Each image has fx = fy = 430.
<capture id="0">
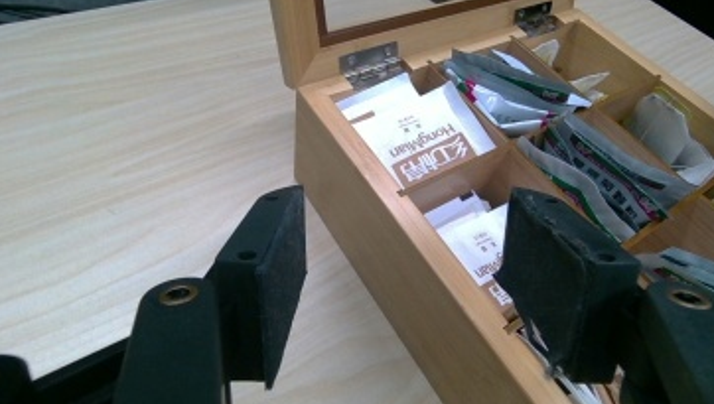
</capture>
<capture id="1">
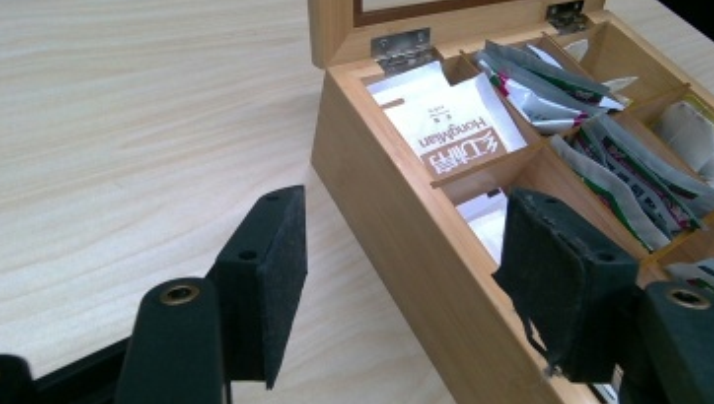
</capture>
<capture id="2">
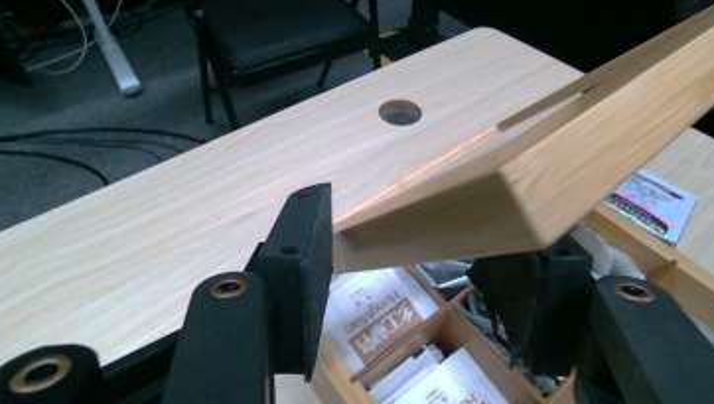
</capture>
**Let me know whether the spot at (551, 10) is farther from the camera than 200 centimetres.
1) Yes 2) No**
2)

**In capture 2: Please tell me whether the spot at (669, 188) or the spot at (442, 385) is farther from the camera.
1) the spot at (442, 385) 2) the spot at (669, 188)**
2)

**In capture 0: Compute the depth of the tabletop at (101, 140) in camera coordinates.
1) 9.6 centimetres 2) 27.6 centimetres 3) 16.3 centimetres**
2)

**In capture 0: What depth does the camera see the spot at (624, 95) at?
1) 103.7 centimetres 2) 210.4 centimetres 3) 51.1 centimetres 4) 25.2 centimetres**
4)

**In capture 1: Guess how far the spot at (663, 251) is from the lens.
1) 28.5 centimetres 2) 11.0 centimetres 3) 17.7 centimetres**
3)

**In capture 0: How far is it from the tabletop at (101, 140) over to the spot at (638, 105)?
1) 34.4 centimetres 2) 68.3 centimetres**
1)

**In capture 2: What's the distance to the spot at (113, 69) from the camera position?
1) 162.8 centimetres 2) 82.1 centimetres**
1)

